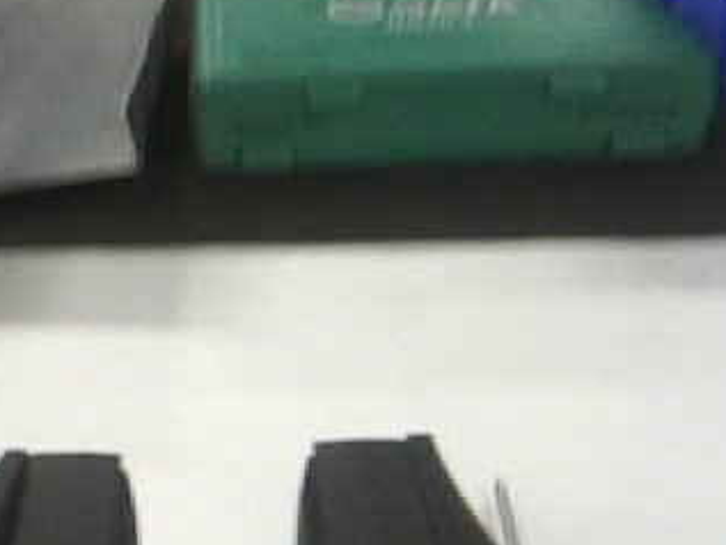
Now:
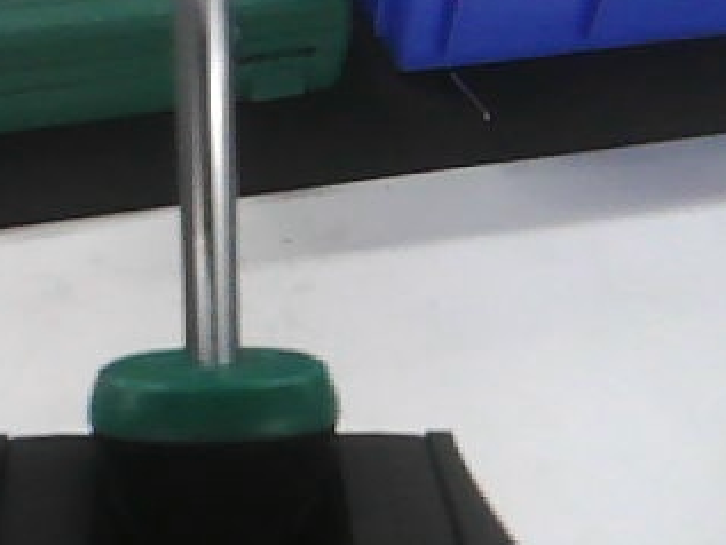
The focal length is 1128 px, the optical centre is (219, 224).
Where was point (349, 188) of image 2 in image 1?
[709, 245]
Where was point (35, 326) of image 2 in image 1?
[395, 314]
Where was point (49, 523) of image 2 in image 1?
on the gripper
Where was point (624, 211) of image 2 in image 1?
out of view
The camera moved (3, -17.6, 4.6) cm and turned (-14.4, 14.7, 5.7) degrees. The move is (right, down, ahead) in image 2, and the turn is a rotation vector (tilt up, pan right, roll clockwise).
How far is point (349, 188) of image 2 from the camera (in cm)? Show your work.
Same point in image 1: (709, 245)
Lens distortion: small
Corrected for the turn = (709, 245) rotated by (14.4, -14.7, -5.7) degrees = (388, -69)
Disparity in y = -69 - 188 = -257 px
Pixels from centre = -69 - 224 = -293 px
Depth = (focal length × move down - pixels from centre × move ahead) / disparity = (1128 × (-17.6) - (-293) × 4.6) / (-257) = (-19852.8 - (-1347.8)) / (-257) = -18505 / (-257) = 72.0 cm
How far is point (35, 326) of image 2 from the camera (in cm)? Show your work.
Same point in image 1: (395, 314)
Lens distortion: small
Corrected for the turn = (395, 314) rotated by (14.4, -14.7, -5.7) degrees = (97, 24)
Disparity in y = 24 - 326 = -302 px
Pixels from centre = 24 - 224 = -200 px
Depth = (focal length × move down - pixels from centre × move ahead) / disparity = (1128 × (-17.6) - (-200) × 4.6) / (-302) = (-19852.8 - (-920)) / (-302) = -18932.8 / (-302) = 62.7 cm
